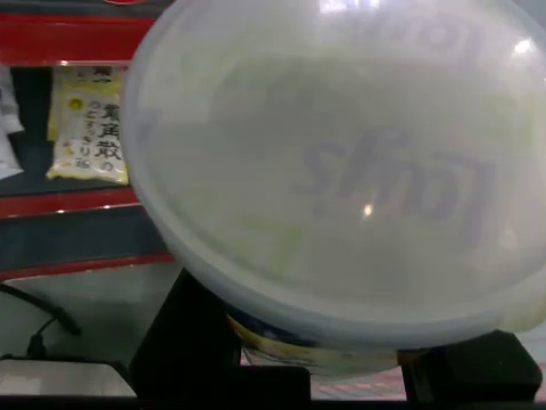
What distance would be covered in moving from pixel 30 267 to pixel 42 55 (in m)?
0.844

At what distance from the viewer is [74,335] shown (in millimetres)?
1033

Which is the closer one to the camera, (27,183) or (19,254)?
(27,183)

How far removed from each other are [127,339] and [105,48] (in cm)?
92.2

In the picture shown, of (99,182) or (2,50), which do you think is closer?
(2,50)

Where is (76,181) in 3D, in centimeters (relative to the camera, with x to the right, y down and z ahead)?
(-35.0, -4.2, 67.5)

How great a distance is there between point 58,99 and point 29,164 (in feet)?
0.425

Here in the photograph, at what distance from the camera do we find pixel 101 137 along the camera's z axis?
0.683 metres

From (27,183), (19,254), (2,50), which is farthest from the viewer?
(19,254)

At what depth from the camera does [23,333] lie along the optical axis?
1.003 meters

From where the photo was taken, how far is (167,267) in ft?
3.609

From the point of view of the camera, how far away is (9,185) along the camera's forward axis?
2.144 ft

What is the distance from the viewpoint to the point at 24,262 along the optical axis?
0.986 metres

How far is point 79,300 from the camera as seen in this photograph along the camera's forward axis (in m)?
1.049

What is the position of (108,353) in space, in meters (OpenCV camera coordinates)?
(-0.452, 0.409, 1.038)

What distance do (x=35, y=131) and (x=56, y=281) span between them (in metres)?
0.529

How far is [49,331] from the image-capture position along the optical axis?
1024 mm

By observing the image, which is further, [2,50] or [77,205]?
[77,205]

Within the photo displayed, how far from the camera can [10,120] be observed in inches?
25.91

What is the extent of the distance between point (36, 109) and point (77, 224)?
1.334 feet

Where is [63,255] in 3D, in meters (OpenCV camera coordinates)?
(-0.556, 0.134, 1.002)

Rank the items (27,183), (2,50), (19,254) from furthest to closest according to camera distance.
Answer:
(19,254)
(27,183)
(2,50)

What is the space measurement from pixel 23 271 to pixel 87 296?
16.9 cm
